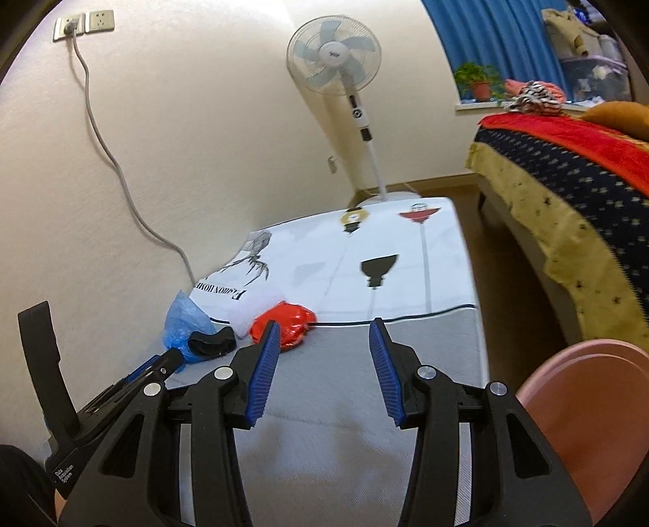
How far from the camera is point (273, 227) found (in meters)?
0.607

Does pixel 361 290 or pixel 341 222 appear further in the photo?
pixel 341 222

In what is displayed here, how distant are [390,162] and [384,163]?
37mm

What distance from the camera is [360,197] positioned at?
145.5 cm

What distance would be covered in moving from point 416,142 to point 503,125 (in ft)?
2.568

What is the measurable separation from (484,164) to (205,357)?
3.276 feet

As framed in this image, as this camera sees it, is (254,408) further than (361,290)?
No

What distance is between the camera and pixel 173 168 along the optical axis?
40.9cm

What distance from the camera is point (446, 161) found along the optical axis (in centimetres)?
123.9

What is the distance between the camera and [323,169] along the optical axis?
110.9cm

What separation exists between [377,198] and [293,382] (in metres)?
1.246

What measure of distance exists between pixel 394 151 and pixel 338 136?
34.3 centimetres

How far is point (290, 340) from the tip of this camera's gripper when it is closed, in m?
0.143

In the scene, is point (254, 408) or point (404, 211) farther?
point (404, 211)

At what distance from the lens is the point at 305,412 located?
0.193 m

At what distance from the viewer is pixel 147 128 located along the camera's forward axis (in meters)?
0.338

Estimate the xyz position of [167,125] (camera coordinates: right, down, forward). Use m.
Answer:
(-0.326, -0.294, 0.382)

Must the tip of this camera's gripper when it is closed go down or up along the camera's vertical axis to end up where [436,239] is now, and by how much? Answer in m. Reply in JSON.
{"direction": "up", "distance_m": 0.076}

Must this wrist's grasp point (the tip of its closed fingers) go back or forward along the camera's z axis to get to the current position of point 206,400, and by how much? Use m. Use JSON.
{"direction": "back", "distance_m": 0.067}

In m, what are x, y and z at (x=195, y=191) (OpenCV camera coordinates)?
(-0.275, -0.161, 0.466)

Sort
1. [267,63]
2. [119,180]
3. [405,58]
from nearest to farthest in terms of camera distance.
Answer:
[119,180] < [267,63] < [405,58]

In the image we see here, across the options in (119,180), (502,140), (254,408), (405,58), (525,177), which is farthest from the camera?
(405,58)

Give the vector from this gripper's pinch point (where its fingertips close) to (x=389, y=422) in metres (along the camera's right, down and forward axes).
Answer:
(0.049, 0.083, 0.031)

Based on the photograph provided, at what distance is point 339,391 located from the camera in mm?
201

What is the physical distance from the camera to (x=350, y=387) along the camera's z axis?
0.202 metres

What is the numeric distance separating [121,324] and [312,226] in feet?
1.398

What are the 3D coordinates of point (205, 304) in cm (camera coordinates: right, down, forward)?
(-21.1, 6.8, 40.4)
